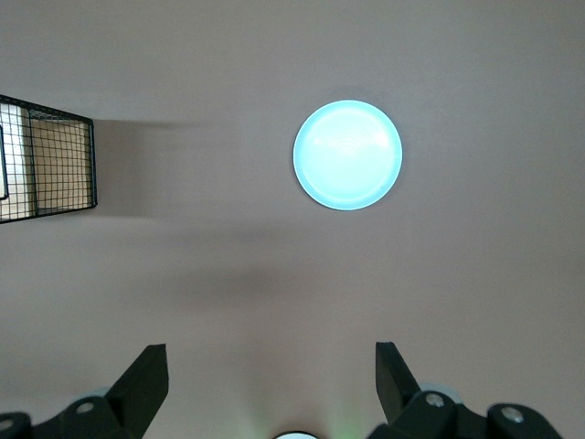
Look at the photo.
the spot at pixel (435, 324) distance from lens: 66 cm
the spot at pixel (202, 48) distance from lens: 60 cm
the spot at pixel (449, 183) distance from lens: 62 cm
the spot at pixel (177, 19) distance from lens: 59 cm
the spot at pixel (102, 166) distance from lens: 63 cm
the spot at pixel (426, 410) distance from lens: 10 cm
